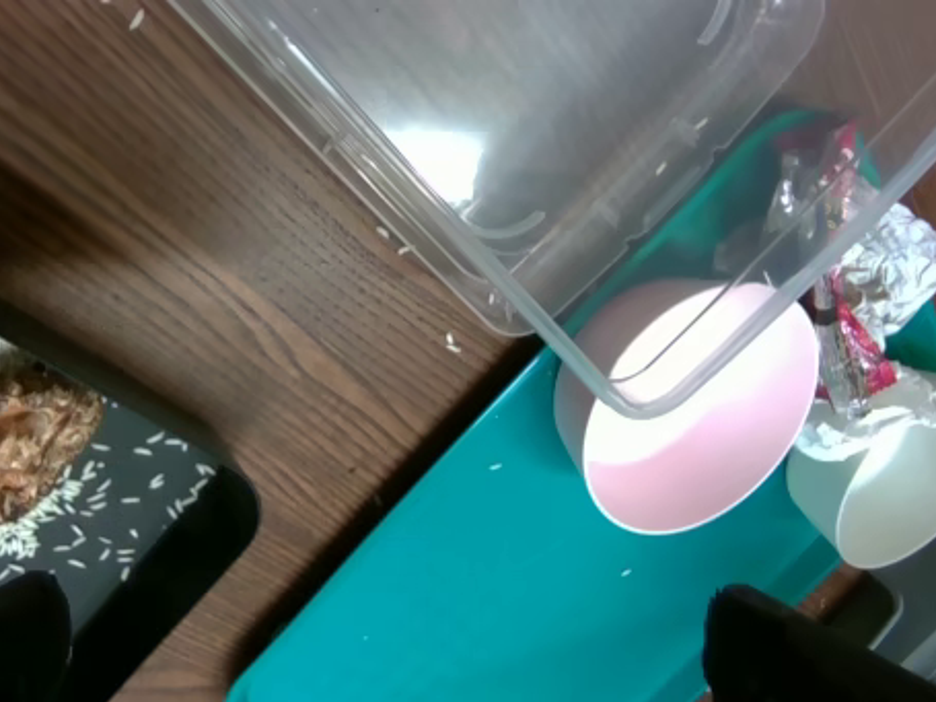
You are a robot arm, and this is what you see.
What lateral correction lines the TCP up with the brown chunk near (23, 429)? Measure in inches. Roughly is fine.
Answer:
Left: 5 inches
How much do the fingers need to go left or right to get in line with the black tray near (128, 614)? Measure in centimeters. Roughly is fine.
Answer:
Left: 11 centimeters
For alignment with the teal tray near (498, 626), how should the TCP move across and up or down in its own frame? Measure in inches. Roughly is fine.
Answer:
Right: 2 inches, down: 9 inches
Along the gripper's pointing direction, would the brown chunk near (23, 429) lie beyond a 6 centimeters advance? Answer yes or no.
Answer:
Yes
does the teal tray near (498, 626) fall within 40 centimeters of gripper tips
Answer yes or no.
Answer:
Yes
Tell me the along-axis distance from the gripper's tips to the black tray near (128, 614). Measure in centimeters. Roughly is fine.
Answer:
About 13 centimeters
